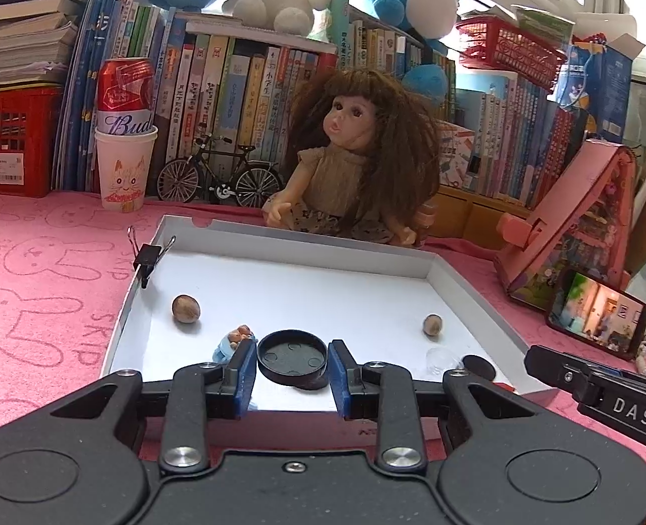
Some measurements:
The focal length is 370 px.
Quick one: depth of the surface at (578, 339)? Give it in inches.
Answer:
Approximately 15.3 inches.
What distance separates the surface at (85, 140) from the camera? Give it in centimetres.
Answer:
I'd estimate 38.8 centimetres.
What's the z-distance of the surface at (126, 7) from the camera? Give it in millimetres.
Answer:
It's roughly 332 millimetres from the lens.
